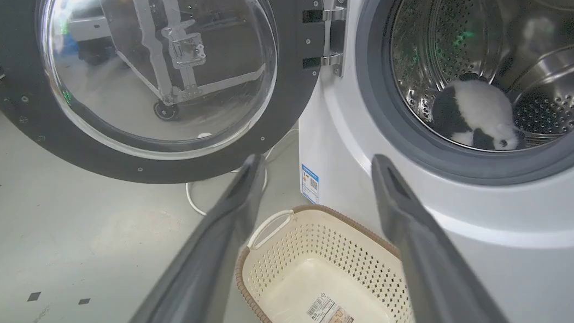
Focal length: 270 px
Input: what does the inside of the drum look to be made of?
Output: It looks like perforated shiny metal.
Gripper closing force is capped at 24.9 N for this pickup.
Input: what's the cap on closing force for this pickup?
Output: 24.9 N
Input: Tell me: the spot at (359, 291) or the spot at (572, 317), which is nearer the camera? Return JSON.
Output: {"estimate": "spot at (572, 317)"}
Input: Identify the one closer to the camera: the spot at (467, 177) or the spot at (98, 23). Return JSON.
Output: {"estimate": "spot at (98, 23)"}
Input: Which is the more distant of the spot at (455, 217) and the spot at (497, 79)? Return JSON.
Output: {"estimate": "spot at (497, 79)"}
Input: Determine whether the door at (290, 35) is located at a distance greater than 30 cm from the camera. Return JSON.
Output: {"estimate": true}
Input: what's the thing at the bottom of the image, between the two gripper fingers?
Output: a beige basket
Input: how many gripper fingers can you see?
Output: There are two gripper fingers in view.
